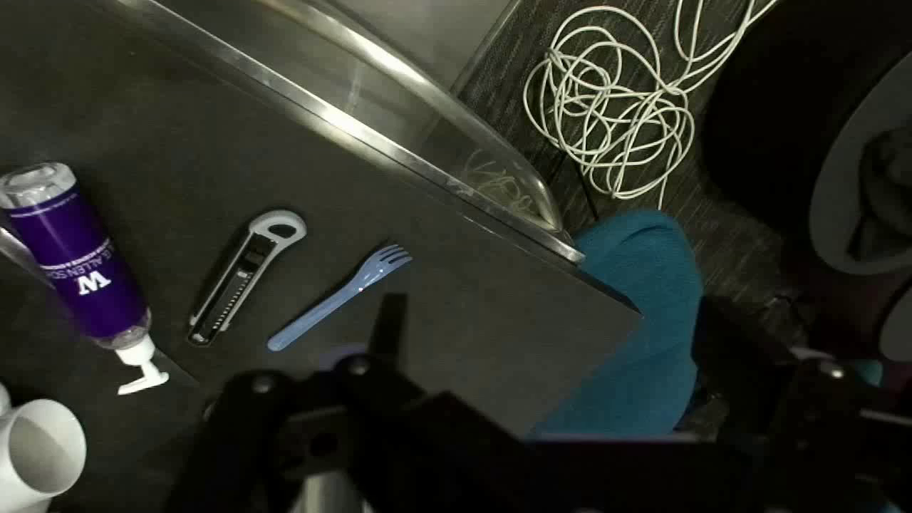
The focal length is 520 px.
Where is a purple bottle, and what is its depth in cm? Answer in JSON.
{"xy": [55, 221], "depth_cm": 35.9}
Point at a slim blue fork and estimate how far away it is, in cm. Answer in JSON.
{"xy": [390, 257], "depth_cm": 48.3}
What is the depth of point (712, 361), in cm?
15.1
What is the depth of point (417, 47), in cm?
119.6
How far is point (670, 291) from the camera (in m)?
1.208
